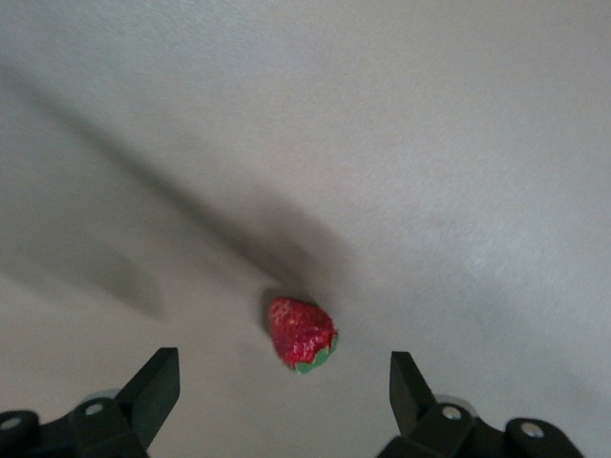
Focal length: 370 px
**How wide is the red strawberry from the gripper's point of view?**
Just about 0.029 metres.

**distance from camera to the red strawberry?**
Around 0.172 metres.

